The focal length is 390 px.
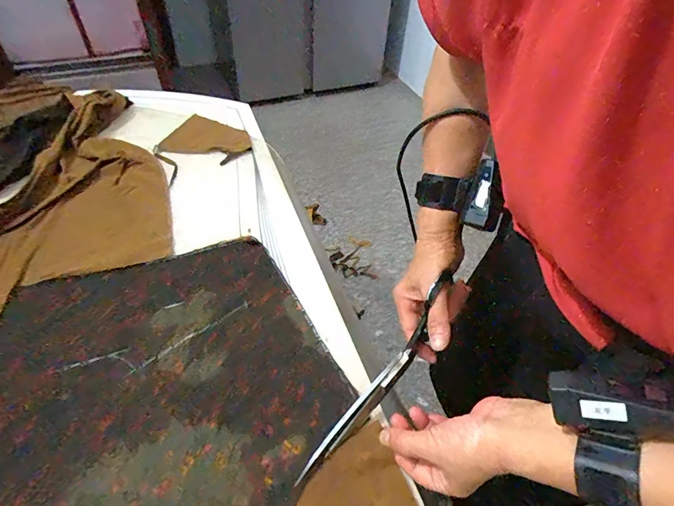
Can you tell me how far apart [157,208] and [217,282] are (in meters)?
0.178

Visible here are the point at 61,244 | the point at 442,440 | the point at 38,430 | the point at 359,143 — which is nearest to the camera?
the point at 442,440

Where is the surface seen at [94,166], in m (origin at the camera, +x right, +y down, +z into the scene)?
(-0.373, -0.134, 0.601)

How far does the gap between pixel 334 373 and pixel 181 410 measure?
16.7cm

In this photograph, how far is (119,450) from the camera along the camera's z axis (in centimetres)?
38.4

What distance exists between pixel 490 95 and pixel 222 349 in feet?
1.259

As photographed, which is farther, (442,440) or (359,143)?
(359,143)

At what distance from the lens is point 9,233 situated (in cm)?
52.0

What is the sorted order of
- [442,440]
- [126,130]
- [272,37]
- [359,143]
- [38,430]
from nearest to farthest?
[442,440] → [38,430] → [126,130] → [272,37] → [359,143]

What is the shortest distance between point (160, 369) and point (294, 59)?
4.313 feet

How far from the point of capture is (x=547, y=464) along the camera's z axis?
0.279 meters

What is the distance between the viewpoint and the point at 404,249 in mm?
1477

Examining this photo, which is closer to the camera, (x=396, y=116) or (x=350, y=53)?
(x=350, y=53)

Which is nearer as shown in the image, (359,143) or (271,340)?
(271,340)

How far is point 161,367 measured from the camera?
0.440m

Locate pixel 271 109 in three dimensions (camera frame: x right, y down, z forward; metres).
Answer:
(-0.249, -0.545, 1.486)

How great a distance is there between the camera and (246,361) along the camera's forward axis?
454 millimetres

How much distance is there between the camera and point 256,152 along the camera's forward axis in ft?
2.293

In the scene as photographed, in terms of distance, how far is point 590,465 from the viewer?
26.0 centimetres

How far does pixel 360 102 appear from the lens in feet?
5.382

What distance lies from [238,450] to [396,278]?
3.507 feet

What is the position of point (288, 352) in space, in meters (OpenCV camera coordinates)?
(-0.057, 0.117, 0.461)

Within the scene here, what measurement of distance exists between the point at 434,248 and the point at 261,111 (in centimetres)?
122.3
